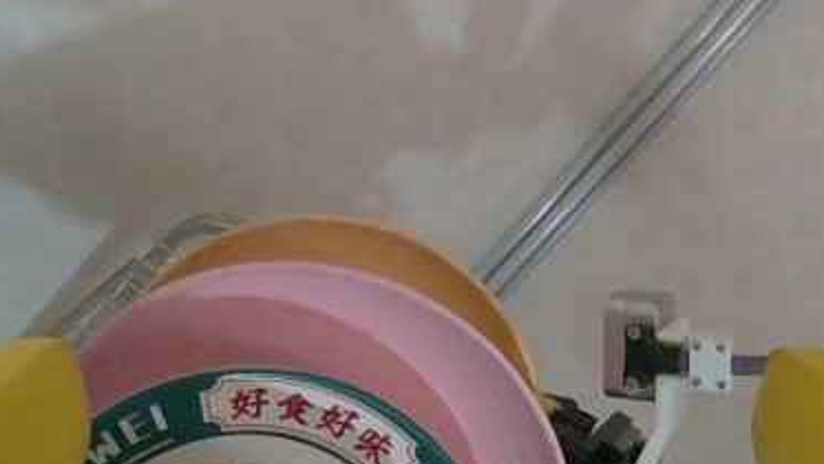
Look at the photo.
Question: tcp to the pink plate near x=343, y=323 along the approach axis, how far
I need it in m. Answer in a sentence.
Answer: For the fingertips to be even with the pink plate near x=343, y=323, the arm must advance 0.17 metres.

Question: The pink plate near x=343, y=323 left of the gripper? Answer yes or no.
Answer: Yes

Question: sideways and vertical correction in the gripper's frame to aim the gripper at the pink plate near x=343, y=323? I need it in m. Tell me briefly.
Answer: Move 0.03 metres to the left and 0.15 metres down.

